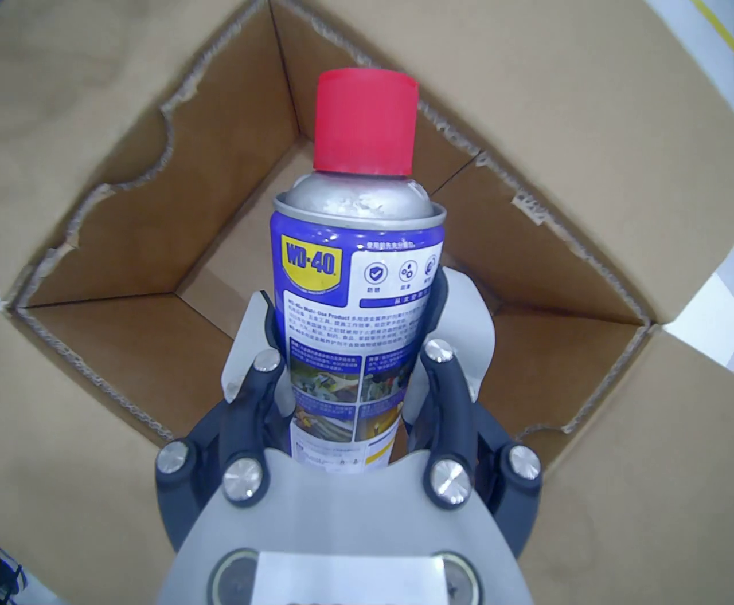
Input: So which is further, the spray can at (355, 258) or the surface at (79, 377)? Tell me briefly.
Output: It would be the surface at (79, 377).
Input: camera to the surface at (309, 378) distance pls
Measure in inches. Tell me briefly.
Output: The depth is 4.0 inches.
Input: What's the depth to the surface at (590, 108) (inches)? Tell me briefly.
Output: The camera is 5.1 inches from the surface at (590, 108).
